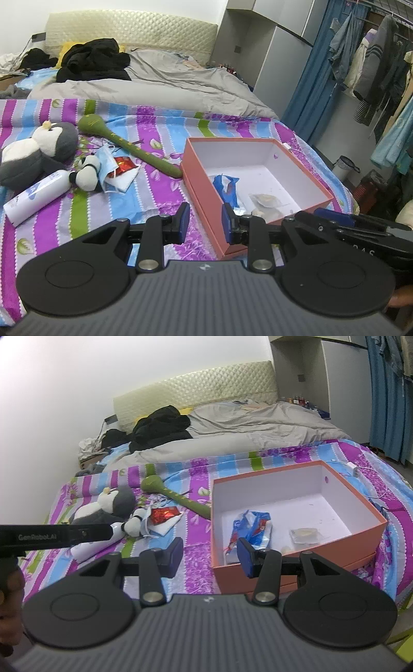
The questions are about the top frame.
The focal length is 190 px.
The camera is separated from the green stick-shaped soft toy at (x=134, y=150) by 22.2 inches.
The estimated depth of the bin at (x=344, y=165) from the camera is 68.9 inches.
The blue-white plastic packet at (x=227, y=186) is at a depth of 19.5 inches.
